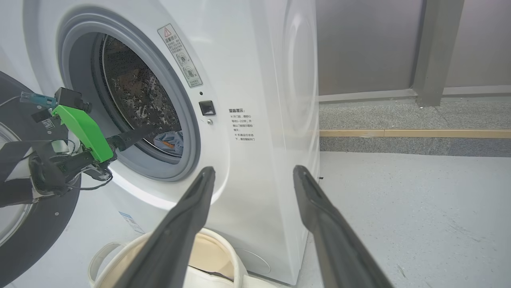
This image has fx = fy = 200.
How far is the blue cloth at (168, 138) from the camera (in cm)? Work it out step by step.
Actual size ~ 5.6 cm
Endpoints: (168, 131), (168, 152)
Size in pixels = 152 - 131 = 21 px
Distance = focal length * actual size / size in pixels = 200 * 5.6 / 21 = 53.3 cm
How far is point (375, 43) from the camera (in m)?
0.909
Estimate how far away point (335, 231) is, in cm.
7.1
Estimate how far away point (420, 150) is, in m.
0.815
